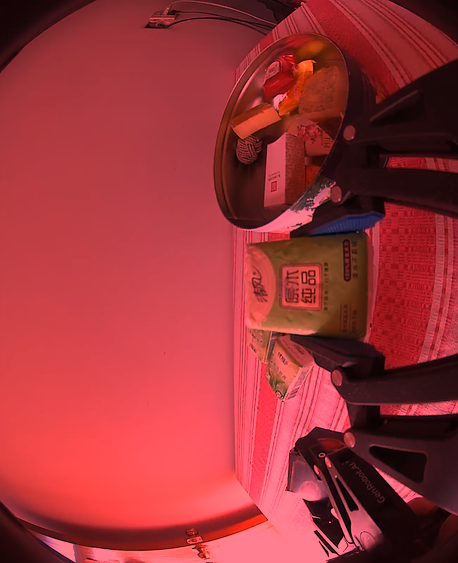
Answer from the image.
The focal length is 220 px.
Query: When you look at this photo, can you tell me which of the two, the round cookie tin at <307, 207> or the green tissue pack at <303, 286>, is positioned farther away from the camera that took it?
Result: The round cookie tin
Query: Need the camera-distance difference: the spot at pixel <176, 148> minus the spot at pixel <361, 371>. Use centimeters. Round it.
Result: 26 centimeters
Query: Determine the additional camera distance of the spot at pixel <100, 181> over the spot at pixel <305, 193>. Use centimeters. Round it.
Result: 14 centimeters
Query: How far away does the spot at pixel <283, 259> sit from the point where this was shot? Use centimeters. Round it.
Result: 10 centimeters
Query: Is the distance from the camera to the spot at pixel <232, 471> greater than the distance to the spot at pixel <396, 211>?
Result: Yes
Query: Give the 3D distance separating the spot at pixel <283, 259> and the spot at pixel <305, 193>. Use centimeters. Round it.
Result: 7 centimeters
